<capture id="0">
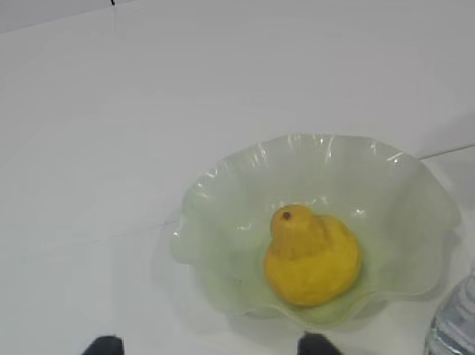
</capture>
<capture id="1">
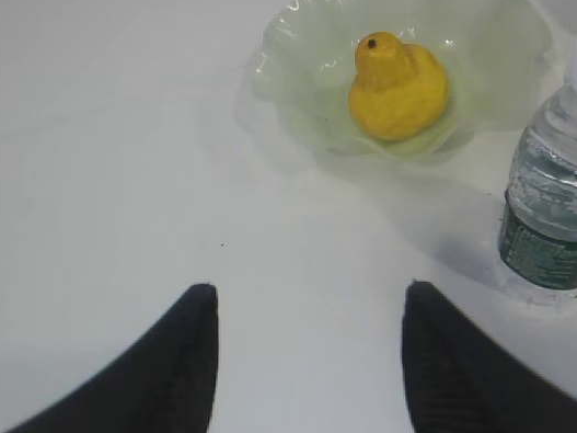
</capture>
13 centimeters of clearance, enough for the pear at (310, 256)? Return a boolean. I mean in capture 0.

true

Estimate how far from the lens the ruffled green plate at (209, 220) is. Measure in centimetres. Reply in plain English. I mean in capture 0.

The depth is 48.7 centimeters.

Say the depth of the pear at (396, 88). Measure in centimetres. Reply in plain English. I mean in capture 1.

It's 37.6 centimeters away.

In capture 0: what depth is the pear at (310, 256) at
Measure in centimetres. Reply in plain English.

39.9 centimeters or so.

